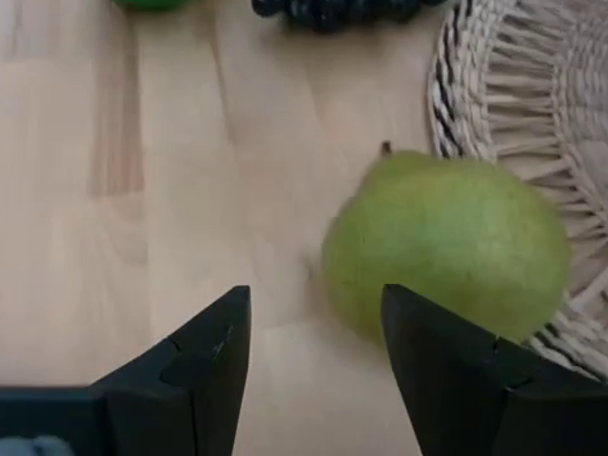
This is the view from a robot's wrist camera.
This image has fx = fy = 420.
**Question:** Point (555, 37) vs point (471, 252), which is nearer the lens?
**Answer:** point (471, 252)

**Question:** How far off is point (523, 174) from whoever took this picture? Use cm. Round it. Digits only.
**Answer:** 21

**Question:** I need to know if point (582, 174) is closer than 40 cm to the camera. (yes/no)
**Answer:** Yes

